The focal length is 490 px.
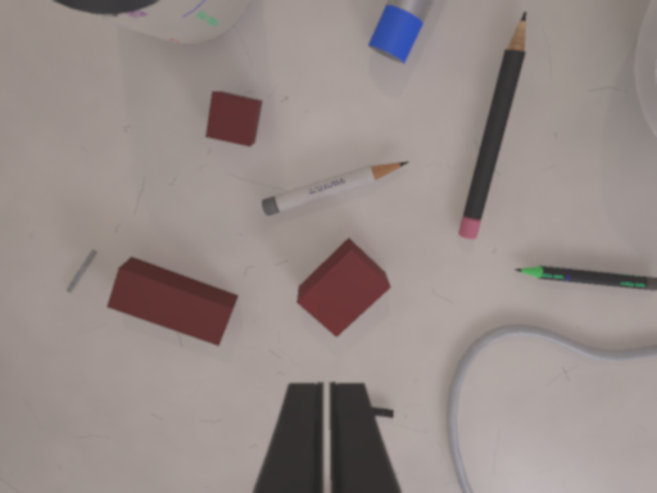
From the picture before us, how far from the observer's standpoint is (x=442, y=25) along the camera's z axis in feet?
0.839

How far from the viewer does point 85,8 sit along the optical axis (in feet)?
0.504

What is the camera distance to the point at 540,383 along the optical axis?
0.322 m

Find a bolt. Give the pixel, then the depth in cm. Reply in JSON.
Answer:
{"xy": [384, 412], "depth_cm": 31.9}

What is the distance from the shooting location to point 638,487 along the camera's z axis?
0.350 metres

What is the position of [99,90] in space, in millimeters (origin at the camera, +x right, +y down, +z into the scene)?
(-123, -83, 262)

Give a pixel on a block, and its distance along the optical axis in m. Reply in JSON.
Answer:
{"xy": [343, 288], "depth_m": 0.273}

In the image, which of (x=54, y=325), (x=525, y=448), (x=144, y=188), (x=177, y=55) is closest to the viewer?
(x=177, y=55)

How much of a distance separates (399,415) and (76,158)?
0.254 metres

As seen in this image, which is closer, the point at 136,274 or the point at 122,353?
the point at 136,274

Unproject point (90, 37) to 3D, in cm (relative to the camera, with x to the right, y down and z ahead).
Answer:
(-12.4, -10.8, 25.4)

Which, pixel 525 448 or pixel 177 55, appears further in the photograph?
pixel 525 448

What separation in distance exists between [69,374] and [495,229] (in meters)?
0.281

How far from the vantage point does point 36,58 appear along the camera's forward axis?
25.7 cm

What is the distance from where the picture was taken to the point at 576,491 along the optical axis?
35.0cm

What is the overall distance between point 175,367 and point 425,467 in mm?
184

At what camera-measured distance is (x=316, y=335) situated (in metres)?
0.309

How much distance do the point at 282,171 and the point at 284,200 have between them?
0.70 inches

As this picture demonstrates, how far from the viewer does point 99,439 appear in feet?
1.080

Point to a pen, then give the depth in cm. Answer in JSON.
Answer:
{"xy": [494, 131], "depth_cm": 26.2}
